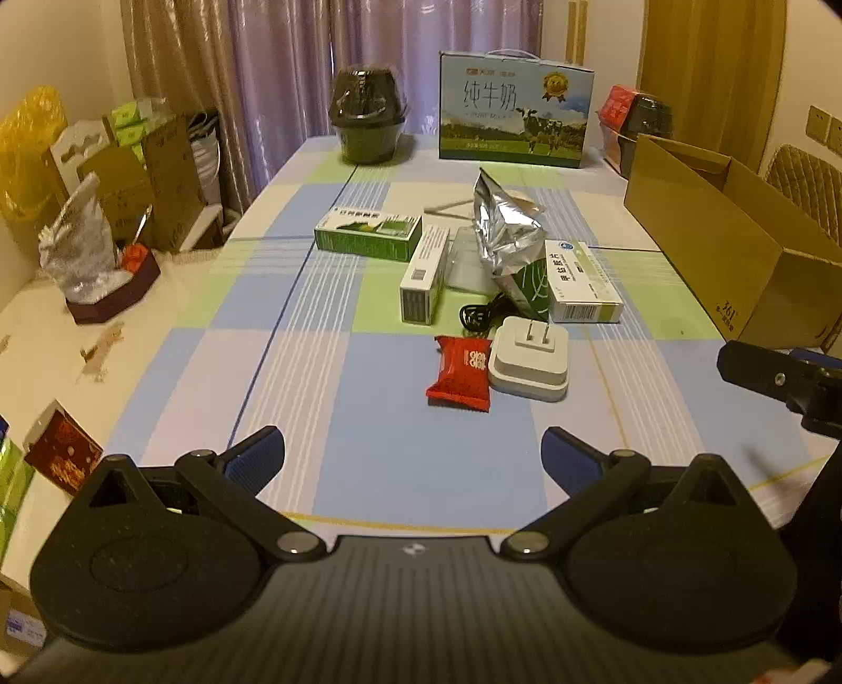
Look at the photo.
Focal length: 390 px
The curtain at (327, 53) sits 1.211 metres from the camera.
The real-world width of the white plug adapter is close to 0.060 metres.
The direct distance between the curtain and the crumpled foil bag at (508, 232) works out to 1.384 metres.
From the camera's viewpoint, the closer of the crumpled foil bag and the milk carton case is the crumpled foil bag.
